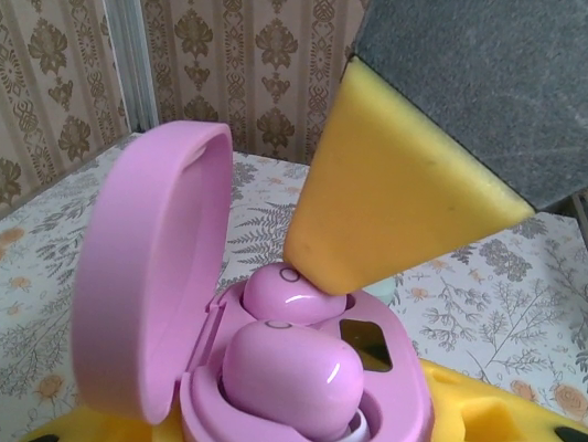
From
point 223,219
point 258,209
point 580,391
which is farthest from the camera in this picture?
point 258,209

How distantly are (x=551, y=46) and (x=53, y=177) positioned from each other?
0.714 m

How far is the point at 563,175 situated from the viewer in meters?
0.061

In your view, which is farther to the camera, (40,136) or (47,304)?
(40,136)

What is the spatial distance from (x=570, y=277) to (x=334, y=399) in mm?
533

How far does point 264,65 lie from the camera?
2.221 feet

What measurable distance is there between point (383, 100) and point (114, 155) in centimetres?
69.2

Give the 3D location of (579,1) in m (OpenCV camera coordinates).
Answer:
(0.041, -0.032, 0.062)

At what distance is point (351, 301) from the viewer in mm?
93

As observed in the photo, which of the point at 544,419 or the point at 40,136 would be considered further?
the point at 40,136

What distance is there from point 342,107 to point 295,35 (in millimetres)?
624

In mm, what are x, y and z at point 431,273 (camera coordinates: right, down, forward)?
(156, 59, 484)

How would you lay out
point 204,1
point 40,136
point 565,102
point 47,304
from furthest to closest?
point 204,1 → point 40,136 → point 47,304 → point 565,102

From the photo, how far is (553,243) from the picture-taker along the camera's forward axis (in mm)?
536

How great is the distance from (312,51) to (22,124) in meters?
0.419

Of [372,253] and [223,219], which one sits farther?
[223,219]

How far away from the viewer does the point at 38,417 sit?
0.332 m

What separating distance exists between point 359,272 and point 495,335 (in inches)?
15.62

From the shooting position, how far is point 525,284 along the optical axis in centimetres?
47.4

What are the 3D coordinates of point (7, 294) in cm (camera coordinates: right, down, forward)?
(-29.2, 7.5, 43.4)

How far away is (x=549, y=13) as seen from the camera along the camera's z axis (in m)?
0.062

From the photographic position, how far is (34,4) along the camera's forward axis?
0.561 m

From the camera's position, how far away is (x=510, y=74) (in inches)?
2.44
